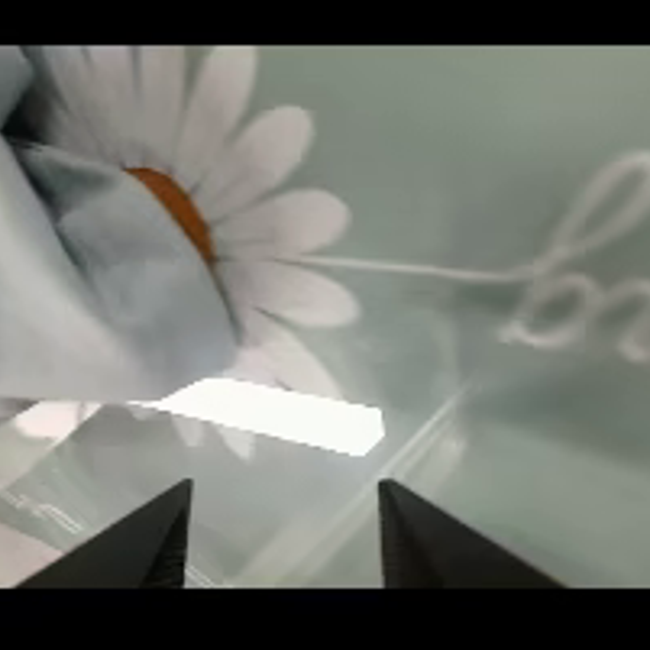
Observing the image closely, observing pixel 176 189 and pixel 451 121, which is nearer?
pixel 451 121

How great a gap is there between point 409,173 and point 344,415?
67mm

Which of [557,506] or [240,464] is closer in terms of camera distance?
[557,506]

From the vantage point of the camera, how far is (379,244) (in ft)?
0.543

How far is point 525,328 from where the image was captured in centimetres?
15.5

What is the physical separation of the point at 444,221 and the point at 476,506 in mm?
70

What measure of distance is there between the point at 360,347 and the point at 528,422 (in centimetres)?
4.2

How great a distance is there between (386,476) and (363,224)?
67mm

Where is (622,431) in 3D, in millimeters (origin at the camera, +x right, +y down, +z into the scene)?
(59, 21, 152)

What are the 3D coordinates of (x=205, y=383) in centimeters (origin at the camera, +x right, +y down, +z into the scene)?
(-3.5, 1.7, 21.6)

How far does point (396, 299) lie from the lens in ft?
0.554

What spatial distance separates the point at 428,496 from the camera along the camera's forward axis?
0.608 feet

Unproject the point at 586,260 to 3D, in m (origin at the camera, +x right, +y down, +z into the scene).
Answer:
(0.049, -0.012, 0.143)

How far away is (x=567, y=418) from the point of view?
6.19 inches

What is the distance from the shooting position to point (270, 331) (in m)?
0.195

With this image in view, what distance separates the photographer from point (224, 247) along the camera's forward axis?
192mm

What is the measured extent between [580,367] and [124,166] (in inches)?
4.98

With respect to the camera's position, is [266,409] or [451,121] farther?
[266,409]

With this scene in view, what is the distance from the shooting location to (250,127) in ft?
0.565

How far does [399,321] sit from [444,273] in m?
0.017

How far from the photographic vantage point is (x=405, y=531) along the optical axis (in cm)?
16.7
